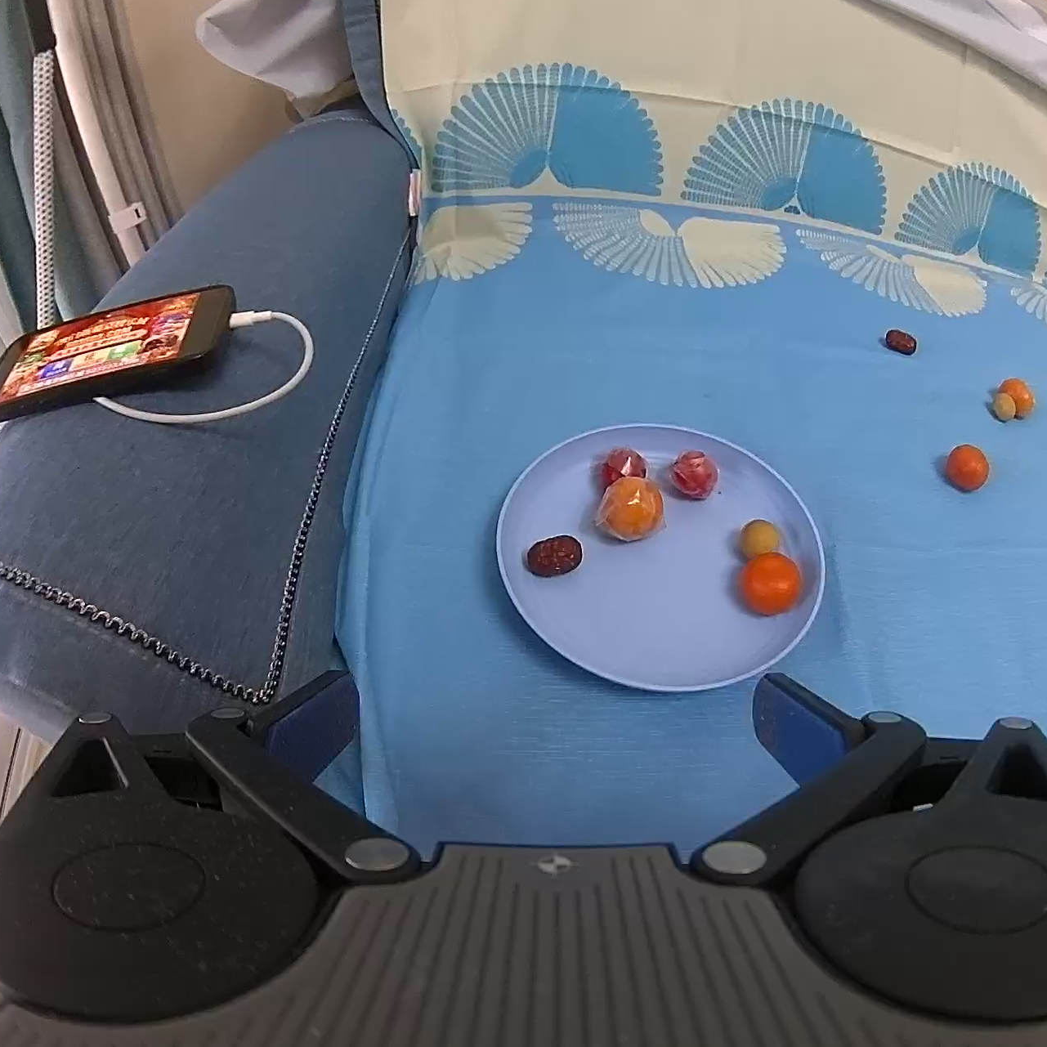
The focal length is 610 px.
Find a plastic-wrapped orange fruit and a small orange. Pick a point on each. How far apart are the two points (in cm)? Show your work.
Plastic-wrapped orange fruit: at (628, 513), depth ≈ 36.6 cm
Small orange: at (770, 579), depth ≈ 34.0 cm
Offset in the image plane ≈ 9.0 cm
Depth offset = 36.6 − 34.0 = 2.6 cm
Distance = √(offset in the image plane² + depth offset²) = √(9.0² + 2.6²) = 9.4 cm
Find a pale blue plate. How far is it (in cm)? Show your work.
Pixel: (651, 613)
Edge pixels: (498, 558), (824, 558)
Apparent span = 824 − 498 = 326 px
Real span ≈ 20.1 cm
Depth = focal length × real span ÷ apparent span = 610 × 20.1 ÷ 326 = 37.6 cm
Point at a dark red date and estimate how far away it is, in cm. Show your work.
Pixel: (552, 557)
Edge pixels: (526, 563), (581, 550)
Apparent span = √((581 − 526)² + (563 − 550)²) = 57 px
Real span ≈ 3.3 cm
Depth = focal length × real span ÷ apparent span = 610 × 3.3 ÷ 57 = 35.3 cm
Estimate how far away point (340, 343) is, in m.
0.411
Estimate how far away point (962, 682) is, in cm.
31.8
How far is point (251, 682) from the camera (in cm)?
24.9
